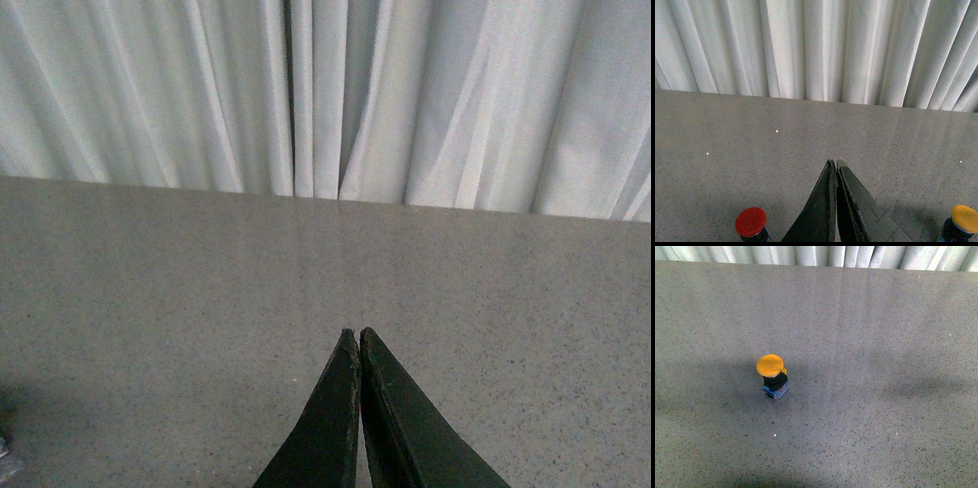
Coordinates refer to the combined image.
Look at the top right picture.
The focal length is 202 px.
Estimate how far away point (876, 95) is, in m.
0.69
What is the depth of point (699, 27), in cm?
61.0
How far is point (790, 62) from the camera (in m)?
0.66
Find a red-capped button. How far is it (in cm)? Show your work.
Location: (751, 223)
Edges: (735, 229), (765, 223)
Size in the image = sqrt((765 - 735)**2 + (229 - 223)**2) = 31 px
True size ~ 3.3 cm
Distance = focal length * true size / size in the image = 202 * 3.3 / 31 = 21.5 cm
